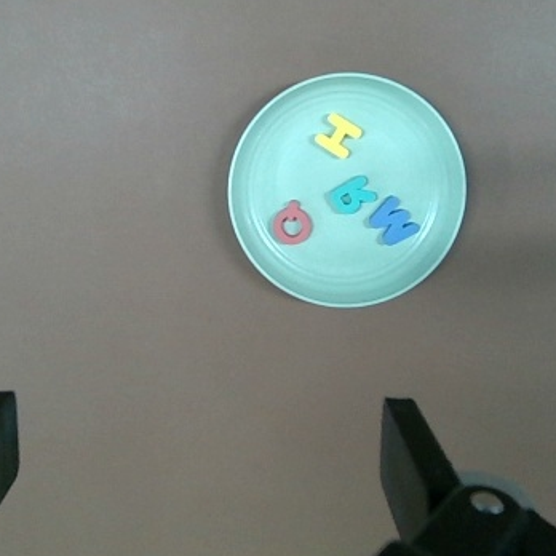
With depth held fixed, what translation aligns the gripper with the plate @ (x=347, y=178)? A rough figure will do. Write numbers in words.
right one hundred four millimetres, up forty-three millimetres

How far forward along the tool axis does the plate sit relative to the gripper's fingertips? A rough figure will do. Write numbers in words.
three hundred eighty-three millimetres

